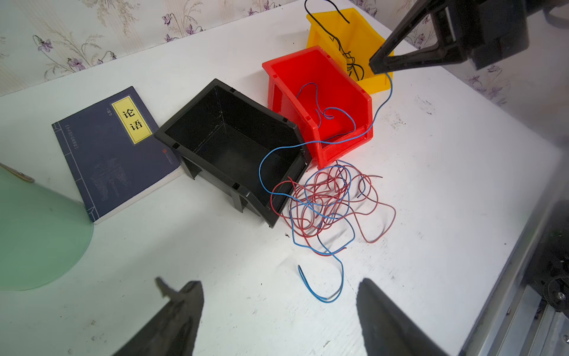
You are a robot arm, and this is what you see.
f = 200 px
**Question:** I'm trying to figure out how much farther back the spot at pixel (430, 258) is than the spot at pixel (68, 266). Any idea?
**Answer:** 6.1 cm

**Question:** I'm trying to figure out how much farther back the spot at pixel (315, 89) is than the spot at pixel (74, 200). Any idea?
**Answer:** 13.5 cm

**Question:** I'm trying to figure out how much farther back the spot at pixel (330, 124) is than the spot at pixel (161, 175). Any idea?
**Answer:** 9.2 cm

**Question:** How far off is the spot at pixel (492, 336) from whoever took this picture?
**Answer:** 26.3 cm

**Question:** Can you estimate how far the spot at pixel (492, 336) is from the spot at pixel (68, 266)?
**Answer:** 54.3 cm

